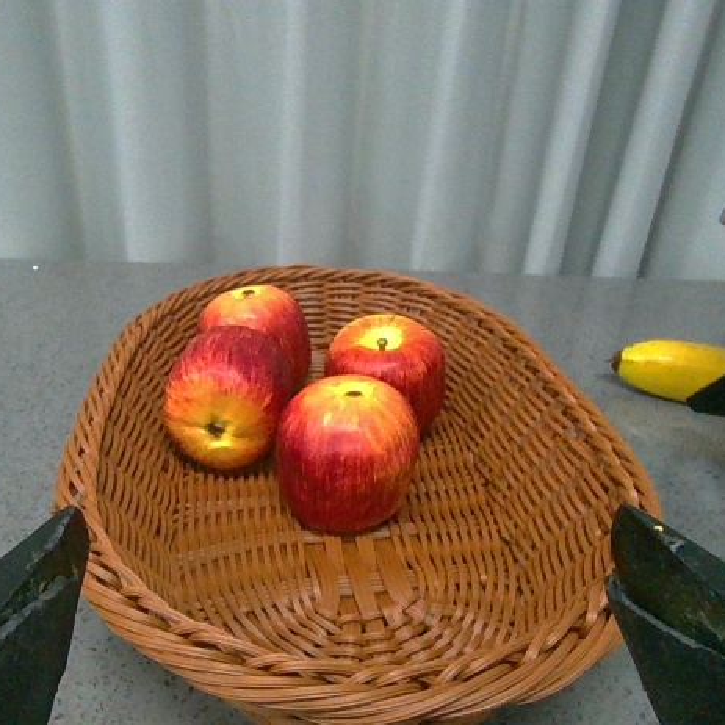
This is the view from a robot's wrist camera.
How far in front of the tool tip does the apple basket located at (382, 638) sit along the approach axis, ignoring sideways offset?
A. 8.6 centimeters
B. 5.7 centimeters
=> A
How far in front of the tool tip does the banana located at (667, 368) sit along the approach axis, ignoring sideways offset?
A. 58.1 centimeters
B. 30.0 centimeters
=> B
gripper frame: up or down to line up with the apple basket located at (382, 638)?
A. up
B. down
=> B
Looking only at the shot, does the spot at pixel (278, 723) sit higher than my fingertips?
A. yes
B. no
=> B
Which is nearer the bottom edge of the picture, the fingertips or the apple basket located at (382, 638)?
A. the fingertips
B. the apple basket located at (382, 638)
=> B
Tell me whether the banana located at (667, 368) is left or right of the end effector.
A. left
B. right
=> B
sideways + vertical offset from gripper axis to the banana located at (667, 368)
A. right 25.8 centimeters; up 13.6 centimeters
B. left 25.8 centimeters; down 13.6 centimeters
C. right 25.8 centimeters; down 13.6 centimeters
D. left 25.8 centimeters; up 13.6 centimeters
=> C
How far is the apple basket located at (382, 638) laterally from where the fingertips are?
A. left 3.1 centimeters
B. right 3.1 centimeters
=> B
